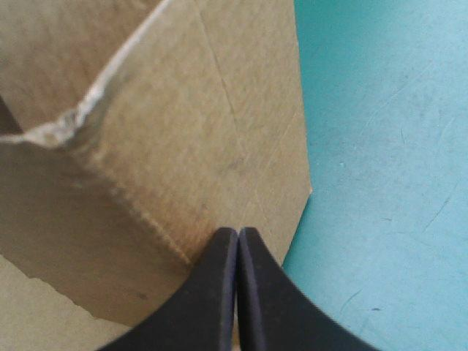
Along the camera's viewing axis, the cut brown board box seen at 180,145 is 9.8 cm out.
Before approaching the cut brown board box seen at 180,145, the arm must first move 1.5 cm to the left and 4.2 cm up.
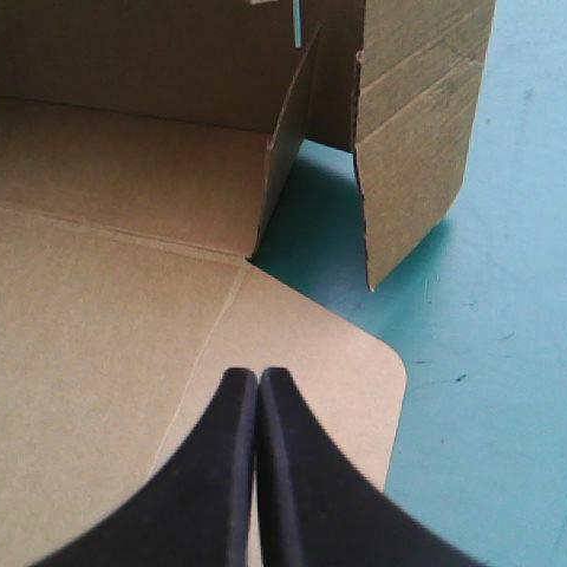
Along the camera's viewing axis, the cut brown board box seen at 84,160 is 39.0 cm out.
